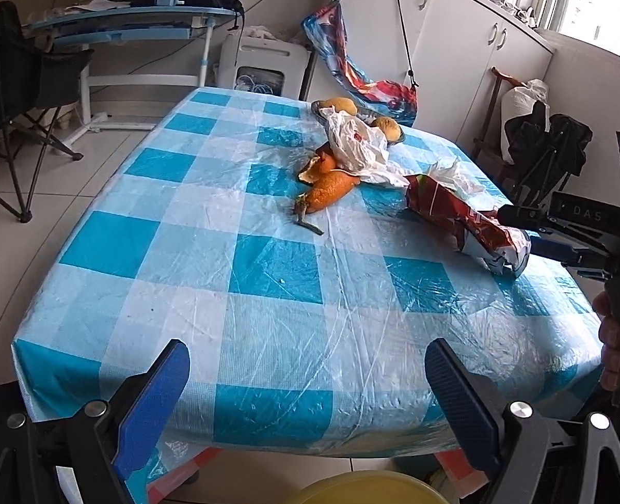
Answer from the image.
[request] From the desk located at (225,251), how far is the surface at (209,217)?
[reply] 0.038m
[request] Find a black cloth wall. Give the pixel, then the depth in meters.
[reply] I can't find the black cloth wall in this picture.
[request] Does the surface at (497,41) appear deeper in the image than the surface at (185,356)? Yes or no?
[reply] Yes
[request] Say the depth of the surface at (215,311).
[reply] 0.160m
